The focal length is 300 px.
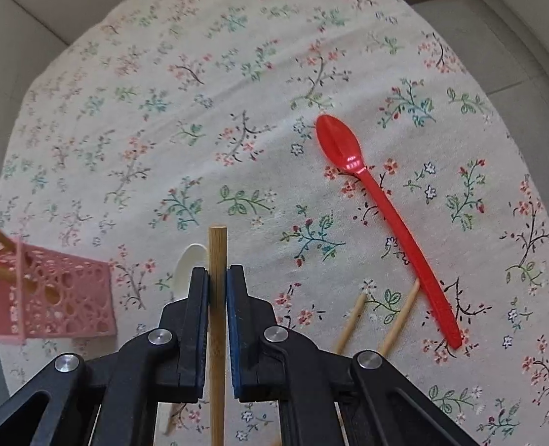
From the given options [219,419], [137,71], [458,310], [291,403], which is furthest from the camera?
[137,71]

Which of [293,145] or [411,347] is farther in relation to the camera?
[293,145]

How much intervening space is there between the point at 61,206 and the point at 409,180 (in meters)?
0.355

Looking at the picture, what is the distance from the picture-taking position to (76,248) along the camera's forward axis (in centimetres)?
26.3

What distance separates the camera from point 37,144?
337mm

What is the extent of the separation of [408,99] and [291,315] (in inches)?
7.30

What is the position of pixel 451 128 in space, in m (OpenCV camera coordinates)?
(0.140, -0.067, 0.198)

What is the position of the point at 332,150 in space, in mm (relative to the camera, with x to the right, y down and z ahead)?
(43, -51, 214)

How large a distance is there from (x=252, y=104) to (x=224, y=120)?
0.029 meters

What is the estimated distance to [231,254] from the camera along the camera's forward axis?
0.224 m

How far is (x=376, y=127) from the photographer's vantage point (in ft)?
0.707

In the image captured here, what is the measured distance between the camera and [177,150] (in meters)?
0.263

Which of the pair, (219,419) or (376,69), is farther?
(376,69)

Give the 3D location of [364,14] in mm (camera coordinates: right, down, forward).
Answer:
(101, -202, 242)

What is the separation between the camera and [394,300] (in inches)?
7.42

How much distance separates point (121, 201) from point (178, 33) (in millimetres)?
218

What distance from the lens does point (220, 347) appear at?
0.128m

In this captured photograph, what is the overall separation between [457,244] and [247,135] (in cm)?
18.8

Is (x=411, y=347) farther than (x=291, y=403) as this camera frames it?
Yes

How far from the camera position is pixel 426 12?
1.887ft

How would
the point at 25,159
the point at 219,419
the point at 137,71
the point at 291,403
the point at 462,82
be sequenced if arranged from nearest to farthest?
the point at 291,403, the point at 219,419, the point at 462,82, the point at 137,71, the point at 25,159

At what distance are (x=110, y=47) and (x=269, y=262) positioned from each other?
38.5 centimetres

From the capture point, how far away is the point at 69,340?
0.241m
